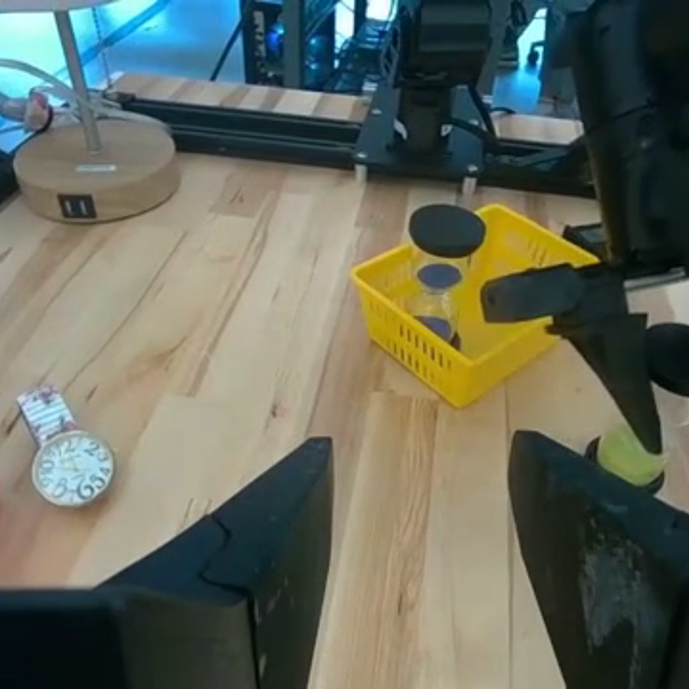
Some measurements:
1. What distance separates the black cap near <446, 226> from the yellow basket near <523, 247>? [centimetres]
12.1
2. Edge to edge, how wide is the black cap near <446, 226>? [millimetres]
45
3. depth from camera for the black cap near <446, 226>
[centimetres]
37.0
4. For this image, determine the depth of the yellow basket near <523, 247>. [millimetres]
468
